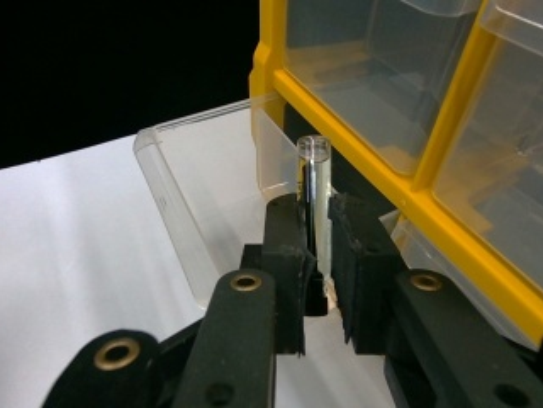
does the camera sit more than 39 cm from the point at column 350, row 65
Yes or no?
No
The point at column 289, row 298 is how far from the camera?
7.5 cm
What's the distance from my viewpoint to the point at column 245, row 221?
29.4 cm
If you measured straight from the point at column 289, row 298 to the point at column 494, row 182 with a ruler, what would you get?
9.2 cm
